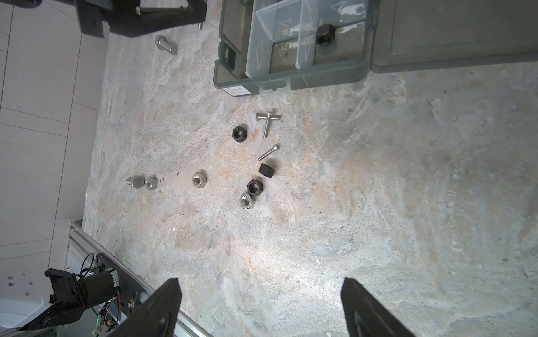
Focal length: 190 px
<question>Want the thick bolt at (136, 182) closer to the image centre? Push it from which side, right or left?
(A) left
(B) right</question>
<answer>(A)</answer>
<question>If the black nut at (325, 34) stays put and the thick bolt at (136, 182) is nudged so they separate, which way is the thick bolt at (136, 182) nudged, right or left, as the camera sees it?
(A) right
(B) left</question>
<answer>(B)</answer>
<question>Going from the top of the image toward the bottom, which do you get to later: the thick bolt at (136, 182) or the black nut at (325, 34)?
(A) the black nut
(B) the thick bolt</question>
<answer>(B)</answer>
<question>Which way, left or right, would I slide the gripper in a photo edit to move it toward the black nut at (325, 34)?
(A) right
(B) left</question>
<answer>(A)</answer>
